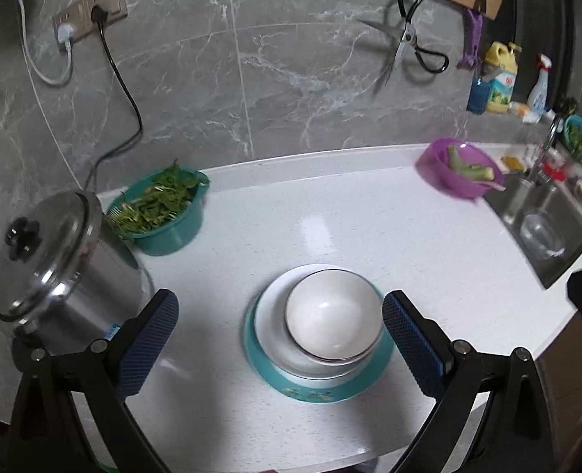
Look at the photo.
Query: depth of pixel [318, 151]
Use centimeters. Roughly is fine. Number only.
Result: 57
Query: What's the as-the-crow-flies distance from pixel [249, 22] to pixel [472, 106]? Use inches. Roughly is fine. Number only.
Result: 24
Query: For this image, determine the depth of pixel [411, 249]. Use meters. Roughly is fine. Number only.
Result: 0.44
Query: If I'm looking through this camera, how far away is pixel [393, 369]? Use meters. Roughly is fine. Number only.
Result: 0.31
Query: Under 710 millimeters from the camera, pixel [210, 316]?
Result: Yes
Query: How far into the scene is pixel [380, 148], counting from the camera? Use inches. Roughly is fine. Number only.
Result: 23
